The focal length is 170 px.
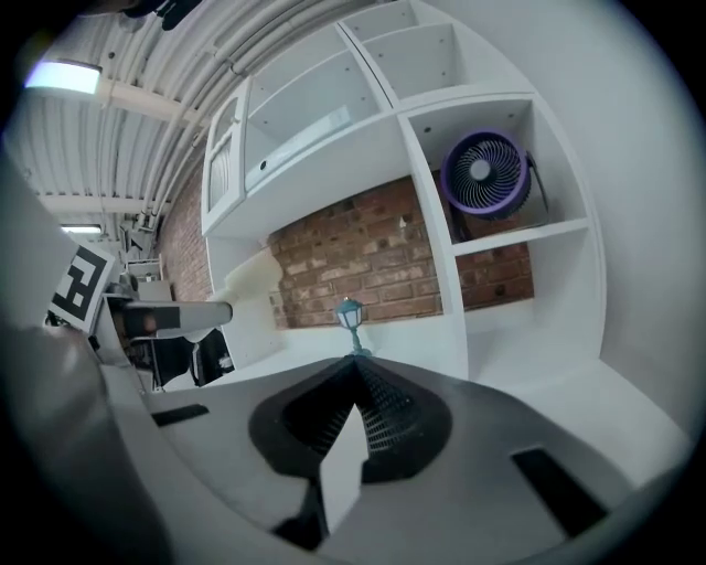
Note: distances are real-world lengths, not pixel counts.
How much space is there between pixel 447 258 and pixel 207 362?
117.1cm

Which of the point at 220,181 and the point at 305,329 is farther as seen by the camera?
the point at 305,329

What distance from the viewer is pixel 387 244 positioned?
0.578 meters

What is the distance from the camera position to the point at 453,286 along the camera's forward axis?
224mm

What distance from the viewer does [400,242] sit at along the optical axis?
22.07 inches

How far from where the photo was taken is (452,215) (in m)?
0.286

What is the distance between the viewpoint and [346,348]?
0.572 m

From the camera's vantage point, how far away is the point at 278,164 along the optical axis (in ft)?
1.068

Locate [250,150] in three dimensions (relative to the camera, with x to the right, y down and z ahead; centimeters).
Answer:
(-33.1, -39.9, 40.5)

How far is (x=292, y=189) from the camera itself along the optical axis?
0.413m

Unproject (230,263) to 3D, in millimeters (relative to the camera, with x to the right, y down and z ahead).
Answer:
(-502, -52, 579)

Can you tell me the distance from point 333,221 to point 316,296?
0.325m

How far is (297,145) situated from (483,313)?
2.095 ft

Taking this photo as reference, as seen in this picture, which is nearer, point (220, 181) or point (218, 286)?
point (220, 181)

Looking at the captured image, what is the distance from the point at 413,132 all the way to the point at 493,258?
0.457 m

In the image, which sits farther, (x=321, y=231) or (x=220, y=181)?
(x=321, y=231)

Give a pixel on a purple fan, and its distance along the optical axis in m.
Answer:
(485, 173), 0.203 m

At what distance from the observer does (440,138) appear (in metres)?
0.271
